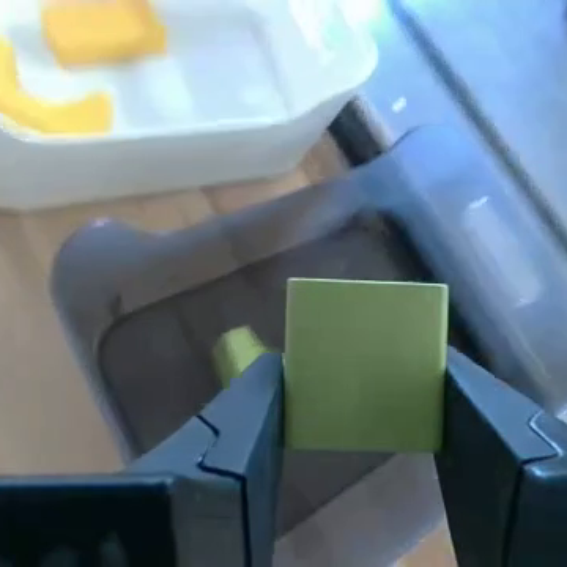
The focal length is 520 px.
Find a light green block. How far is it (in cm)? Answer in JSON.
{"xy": [364, 325], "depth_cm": 9.1}
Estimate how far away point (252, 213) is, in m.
0.224
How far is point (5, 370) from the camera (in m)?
0.209
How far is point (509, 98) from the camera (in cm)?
194.7
